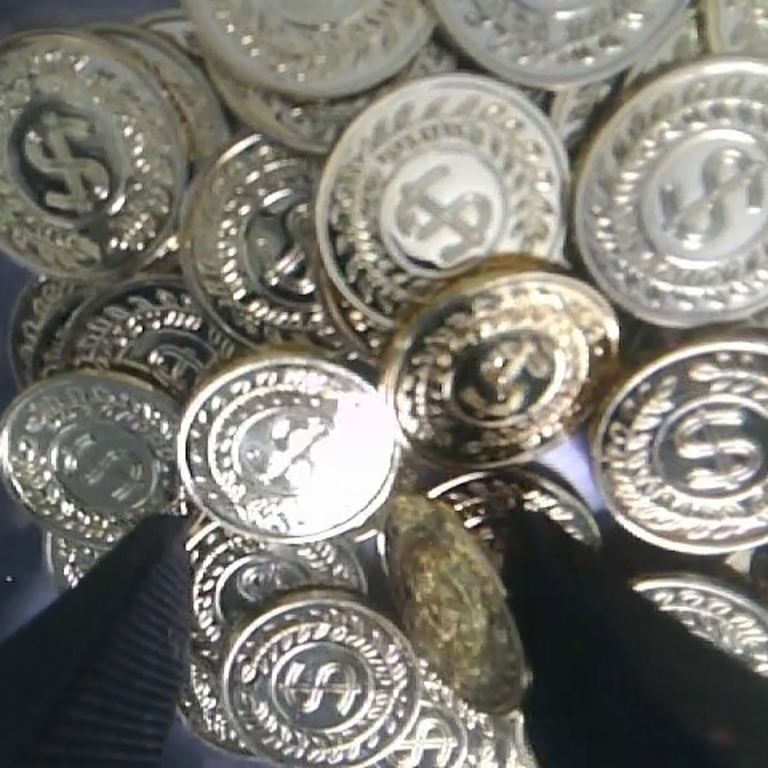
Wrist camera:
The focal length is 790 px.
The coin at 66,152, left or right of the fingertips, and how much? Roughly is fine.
Left by 4 cm.
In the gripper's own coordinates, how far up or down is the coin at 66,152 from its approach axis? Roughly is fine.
Up by 6 cm.
